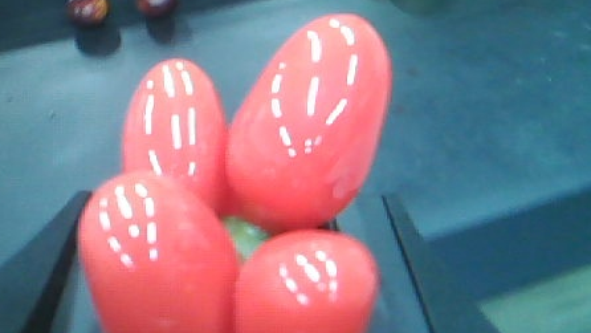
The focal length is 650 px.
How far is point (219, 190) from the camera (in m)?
0.12
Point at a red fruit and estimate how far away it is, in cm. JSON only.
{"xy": [305, 129], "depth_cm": 11.4}
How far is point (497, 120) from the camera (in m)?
0.73
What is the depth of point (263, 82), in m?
0.13
